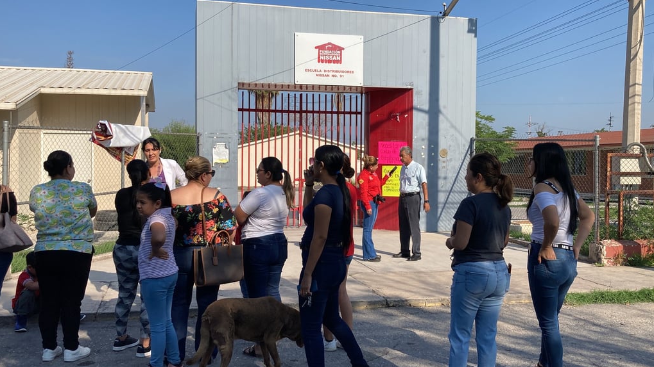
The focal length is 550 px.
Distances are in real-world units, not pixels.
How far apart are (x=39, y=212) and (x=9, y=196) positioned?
2.04ft

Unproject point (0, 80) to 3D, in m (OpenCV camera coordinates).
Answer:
(-7.93, -2.51, 13.43)

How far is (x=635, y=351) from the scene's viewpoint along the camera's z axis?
16.5 feet

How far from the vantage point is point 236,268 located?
429 cm

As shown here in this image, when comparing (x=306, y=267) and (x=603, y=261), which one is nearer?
(x=306, y=267)

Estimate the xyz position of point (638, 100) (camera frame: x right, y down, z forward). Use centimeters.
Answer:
(576, -154, 1020)

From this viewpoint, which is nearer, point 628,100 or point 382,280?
point 382,280

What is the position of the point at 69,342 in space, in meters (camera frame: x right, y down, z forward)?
(-2.15, 1.33, 4.61)

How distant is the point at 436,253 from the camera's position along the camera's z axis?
31.6 feet

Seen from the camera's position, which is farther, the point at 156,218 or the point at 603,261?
the point at 603,261

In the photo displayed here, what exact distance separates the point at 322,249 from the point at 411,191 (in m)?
5.47

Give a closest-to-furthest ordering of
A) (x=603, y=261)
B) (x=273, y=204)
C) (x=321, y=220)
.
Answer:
(x=321, y=220) < (x=273, y=204) < (x=603, y=261)

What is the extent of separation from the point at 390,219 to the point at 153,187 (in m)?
8.80

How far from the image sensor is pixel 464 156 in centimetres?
1228

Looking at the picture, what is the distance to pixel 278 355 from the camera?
4.22 metres

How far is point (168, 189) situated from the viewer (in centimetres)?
409

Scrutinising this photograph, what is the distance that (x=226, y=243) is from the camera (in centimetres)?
435

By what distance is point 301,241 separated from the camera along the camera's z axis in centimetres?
394

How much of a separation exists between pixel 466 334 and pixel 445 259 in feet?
18.5

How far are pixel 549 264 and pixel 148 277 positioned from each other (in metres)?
2.88

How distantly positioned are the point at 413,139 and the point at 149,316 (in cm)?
877

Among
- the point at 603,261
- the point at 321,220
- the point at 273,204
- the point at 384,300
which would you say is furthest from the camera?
the point at 603,261

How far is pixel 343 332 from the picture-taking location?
157 inches
